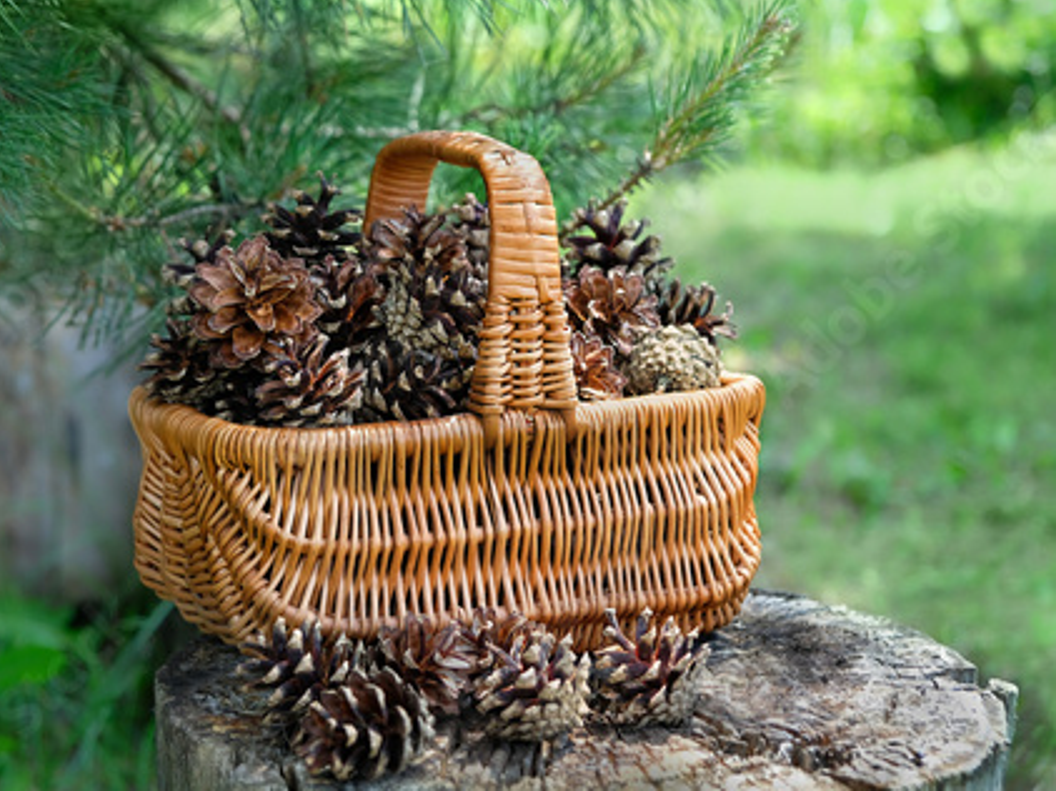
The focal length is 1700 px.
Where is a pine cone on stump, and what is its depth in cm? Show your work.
Position in the image: (364, 727)
Opposite edges: (294, 747), (426, 709)
Size in the image = √((426 - 294)² + (747 - 709)²) = 137 px
Actual size ≈ 5.1 cm
Depth = focal length · actual size / size in the image = 1700 · 5.1 / 137 = 63.3 cm
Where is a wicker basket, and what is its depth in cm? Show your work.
Position in the image: (461, 474)
Opposite edges: (136, 514), (756, 434)
Size in the image = √((756 - 136)² + (514 - 434)²) = 625 px
Actual size ≈ 25.0 cm
Depth = focal length · actual size / size in the image = 1700 · 25.0 / 625 = 68.0 cm
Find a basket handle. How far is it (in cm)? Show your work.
Position in the image: (511, 269)
Opposite edges: (441, 131), (571, 436)
Size in the image = √((571 - 441)² + (436 - 131)²) = 332 px
Actual size ≈ 13.1 cm
Depth = focal length · actual size / size in the image = 1700 · 13.1 / 332 = 67.1 cm
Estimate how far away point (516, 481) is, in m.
0.682
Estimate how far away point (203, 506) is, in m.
0.691
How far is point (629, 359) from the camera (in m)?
0.732
